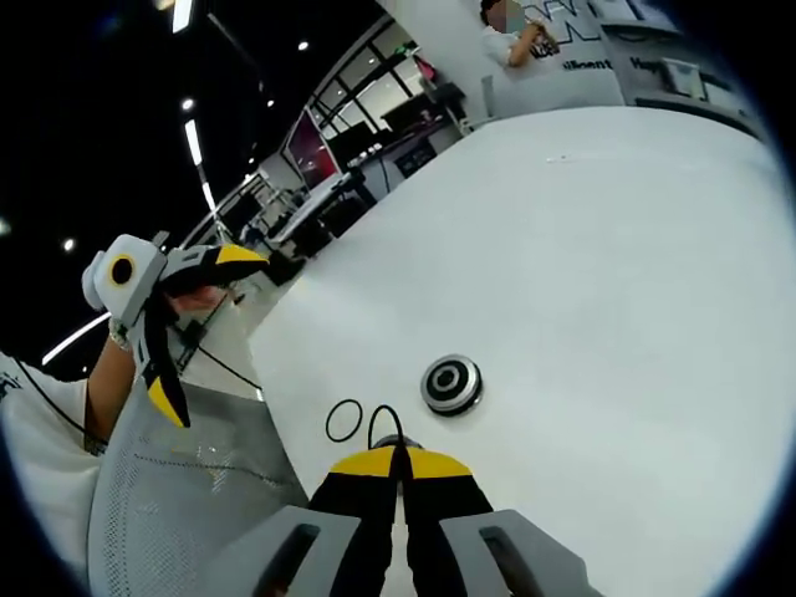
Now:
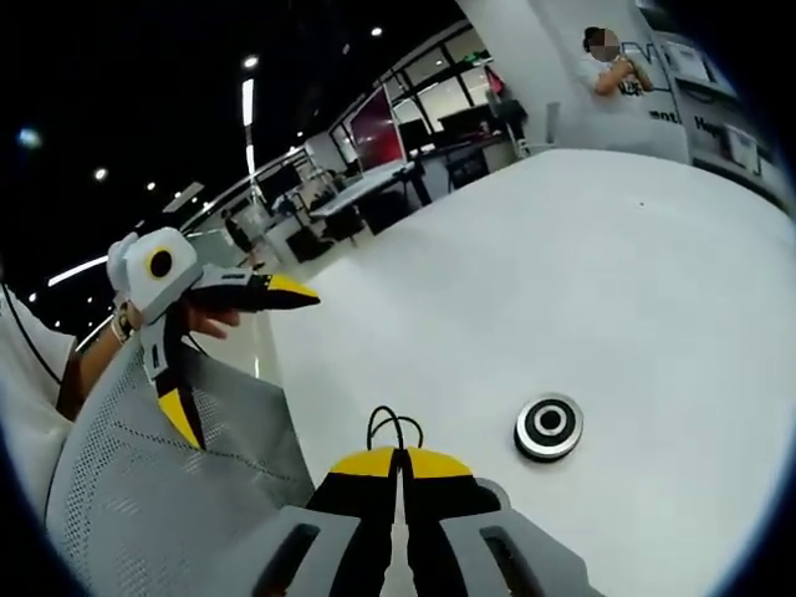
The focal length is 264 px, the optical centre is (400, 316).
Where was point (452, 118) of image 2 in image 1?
[393, 113]
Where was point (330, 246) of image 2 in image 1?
[302, 264]
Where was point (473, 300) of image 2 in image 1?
[407, 286]
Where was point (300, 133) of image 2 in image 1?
[251, 160]
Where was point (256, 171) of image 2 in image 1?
[217, 205]
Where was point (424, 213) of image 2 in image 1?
[370, 215]
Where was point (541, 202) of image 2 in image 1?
[470, 180]
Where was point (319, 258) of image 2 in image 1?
[293, 278]
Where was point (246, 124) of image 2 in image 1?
[197, 164]
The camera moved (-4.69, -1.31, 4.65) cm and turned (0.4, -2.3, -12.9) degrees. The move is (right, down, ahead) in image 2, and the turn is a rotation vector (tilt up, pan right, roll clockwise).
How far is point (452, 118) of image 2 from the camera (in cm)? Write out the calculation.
Match in image 1: (393, 113)
Lens distortion: too large to triangulate
Estimated depth ~ 207.9 cm
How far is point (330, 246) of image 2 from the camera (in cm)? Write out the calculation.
Match in image 1: (302, 264)
Lens distortion: small
Without the rotation = (302, 264) rotated by (-0.4, 2.3, 12.9) degrees = (328, 247)
Parallax in x = 328 - 330 = -2 px, too small to triangulate
Estimated depth ~ 309.8 cm
